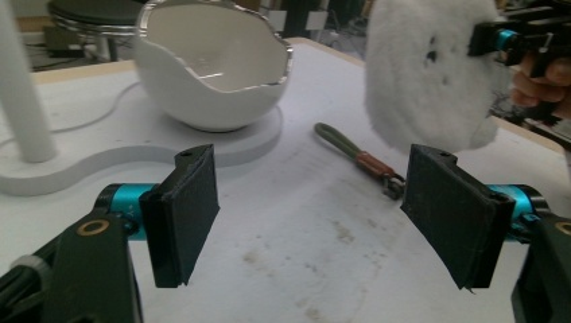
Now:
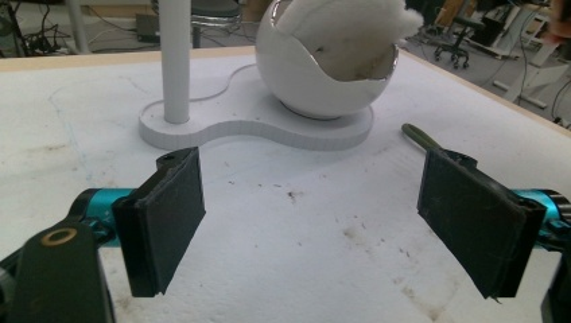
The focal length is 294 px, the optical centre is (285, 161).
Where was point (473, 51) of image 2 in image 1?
hidden
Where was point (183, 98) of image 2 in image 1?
[40, 131]
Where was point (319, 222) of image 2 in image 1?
[216, 252]
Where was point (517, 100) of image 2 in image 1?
hidden
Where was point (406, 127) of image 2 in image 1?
[318, 126]
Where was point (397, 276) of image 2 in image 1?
[302, 297]
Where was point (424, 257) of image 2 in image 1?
[332, 268]
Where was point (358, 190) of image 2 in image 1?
[264, 205]
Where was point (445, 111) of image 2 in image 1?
[360, 104]
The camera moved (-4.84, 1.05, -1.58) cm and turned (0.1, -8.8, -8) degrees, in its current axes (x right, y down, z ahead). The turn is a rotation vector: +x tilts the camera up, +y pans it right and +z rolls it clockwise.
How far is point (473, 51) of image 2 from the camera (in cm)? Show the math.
Same point in image 1: hidden, so can't triangulate
Depth ≈ 344.5 cm
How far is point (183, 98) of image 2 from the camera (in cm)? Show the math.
Same point in image 1: (40, 131)
Lens distortion: small
Without the rotation = (40, 131) rotated by (-0.1, 8.8, 8) degrees = (114, 107)
Shift in x = 114 - 183 = -69 px
Pixels from centre = 114 - 285 = -171 px
Depth = (focal length * move right - pixels from centre * move ahead) / shift = (294 * (-4.84) - (-171) * (-1.58)) / (-69) = (-1422.96 - 270.18) / (-69) = -1693.14 / (-69) = 24.5 cm
